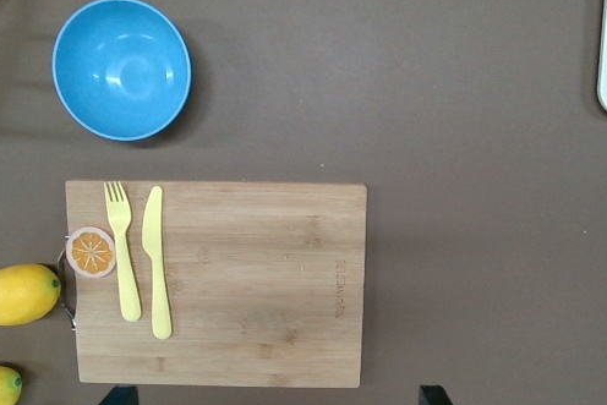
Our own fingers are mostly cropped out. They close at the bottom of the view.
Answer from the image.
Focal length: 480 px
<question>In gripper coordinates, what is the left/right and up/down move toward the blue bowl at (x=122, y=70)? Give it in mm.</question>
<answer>Left by 189 millimeters; up by 188 millimeters</answer>
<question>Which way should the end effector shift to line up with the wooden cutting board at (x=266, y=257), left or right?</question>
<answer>Left</answer>
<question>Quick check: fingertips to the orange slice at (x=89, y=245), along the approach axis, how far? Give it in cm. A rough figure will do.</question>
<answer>~37 centimeters</answer>
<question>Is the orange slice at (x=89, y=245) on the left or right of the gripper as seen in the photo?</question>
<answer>Left</answer>
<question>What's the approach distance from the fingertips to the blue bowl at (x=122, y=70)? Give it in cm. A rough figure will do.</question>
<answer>~36 centimeters</answer>
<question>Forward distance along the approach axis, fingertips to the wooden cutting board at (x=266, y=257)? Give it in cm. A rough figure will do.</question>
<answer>~37 centimeters</answer>
